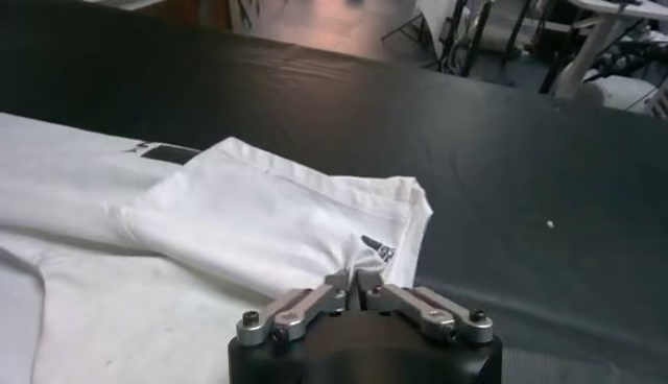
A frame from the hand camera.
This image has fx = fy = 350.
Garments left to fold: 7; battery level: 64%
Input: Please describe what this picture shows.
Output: A robotic gripper is positioned at a white piece of fabric with dark markings, which lies on a black surface in a cluttered room.
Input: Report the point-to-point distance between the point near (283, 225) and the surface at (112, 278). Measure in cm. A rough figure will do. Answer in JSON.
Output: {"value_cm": 12}
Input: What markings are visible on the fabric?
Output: Small dark printed markings
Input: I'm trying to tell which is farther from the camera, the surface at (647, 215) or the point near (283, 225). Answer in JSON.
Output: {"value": "surface at (647, 215)"}
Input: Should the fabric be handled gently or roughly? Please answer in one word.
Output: Gently
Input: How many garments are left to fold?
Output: There are 7 garments left to fold.
